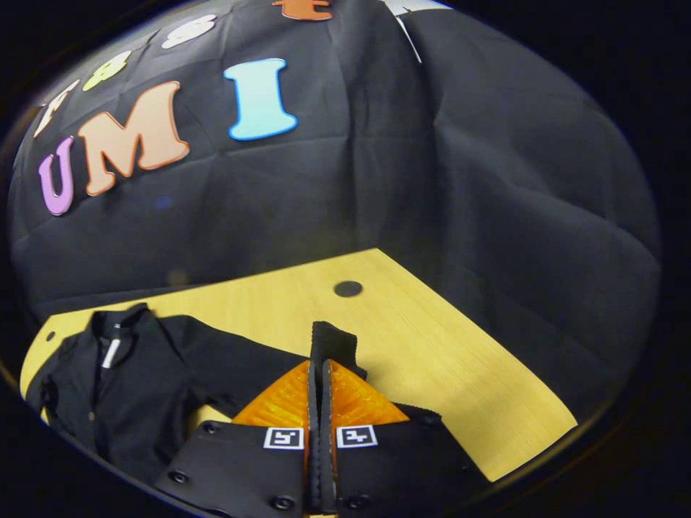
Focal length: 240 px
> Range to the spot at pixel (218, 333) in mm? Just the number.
290
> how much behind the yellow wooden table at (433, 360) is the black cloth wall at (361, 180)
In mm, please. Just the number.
344
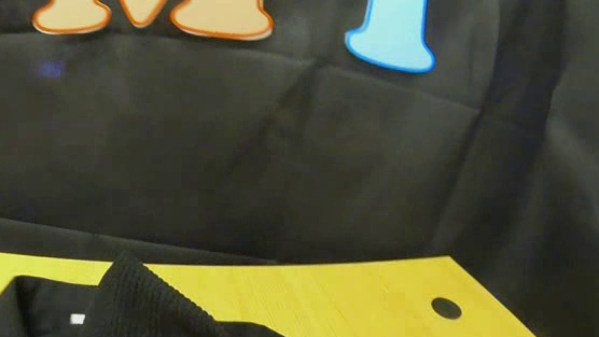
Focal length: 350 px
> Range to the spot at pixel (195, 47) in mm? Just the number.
437
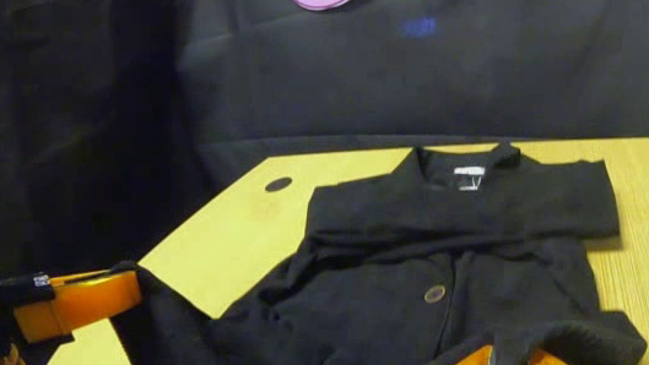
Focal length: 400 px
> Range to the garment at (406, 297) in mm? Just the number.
339
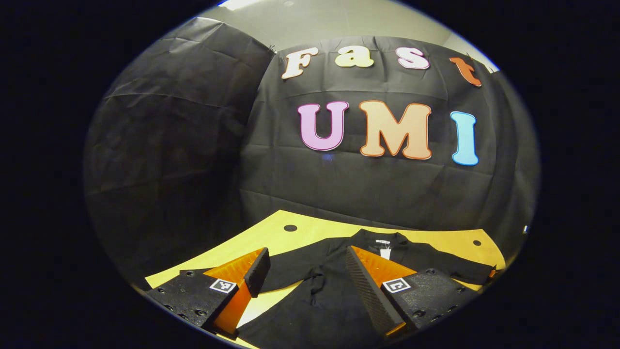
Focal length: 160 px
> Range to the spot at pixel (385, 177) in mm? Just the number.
648
